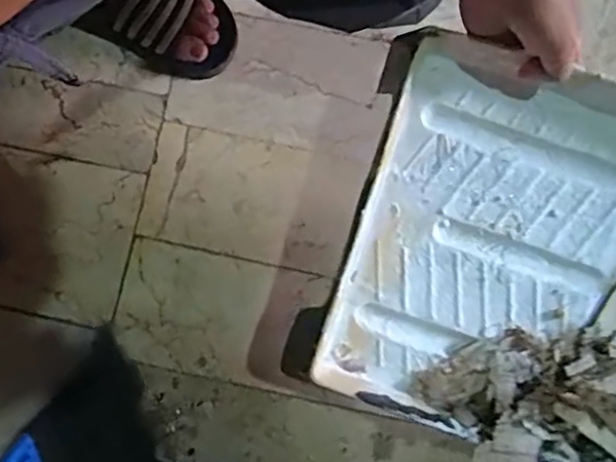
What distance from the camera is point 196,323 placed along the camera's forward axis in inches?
26.53

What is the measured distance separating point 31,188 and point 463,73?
463mm

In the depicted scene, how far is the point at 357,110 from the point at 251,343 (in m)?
0.285

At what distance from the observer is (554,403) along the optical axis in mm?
498

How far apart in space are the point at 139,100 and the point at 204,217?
0.157 meters

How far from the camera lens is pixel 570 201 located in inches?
20.73

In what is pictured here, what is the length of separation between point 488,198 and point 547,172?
0.177 ft

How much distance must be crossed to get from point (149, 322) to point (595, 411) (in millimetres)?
425

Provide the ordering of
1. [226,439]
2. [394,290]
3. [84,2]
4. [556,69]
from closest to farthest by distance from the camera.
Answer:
[84,2], [556,69], [394,290], [226,439]

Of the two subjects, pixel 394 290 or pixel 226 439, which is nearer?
pixel 394 290

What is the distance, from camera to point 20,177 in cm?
66.7

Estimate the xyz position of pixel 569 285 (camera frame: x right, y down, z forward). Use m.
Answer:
(0.212, 0.044, 0.531)

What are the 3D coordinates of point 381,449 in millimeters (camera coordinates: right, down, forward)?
(74, 225, 669)

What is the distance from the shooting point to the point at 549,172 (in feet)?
1.724

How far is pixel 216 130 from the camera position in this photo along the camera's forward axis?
0.707 m

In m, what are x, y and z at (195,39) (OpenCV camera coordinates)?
(-0.126, -0.213, 0.682)

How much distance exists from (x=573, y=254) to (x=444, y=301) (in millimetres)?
113

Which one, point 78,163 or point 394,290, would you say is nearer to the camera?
point 394,290

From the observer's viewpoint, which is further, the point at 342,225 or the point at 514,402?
the point at 342,225

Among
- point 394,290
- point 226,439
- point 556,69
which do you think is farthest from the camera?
point 226,439

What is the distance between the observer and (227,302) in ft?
2.230

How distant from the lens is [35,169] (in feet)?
2.209

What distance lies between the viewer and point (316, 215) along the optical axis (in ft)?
2.286
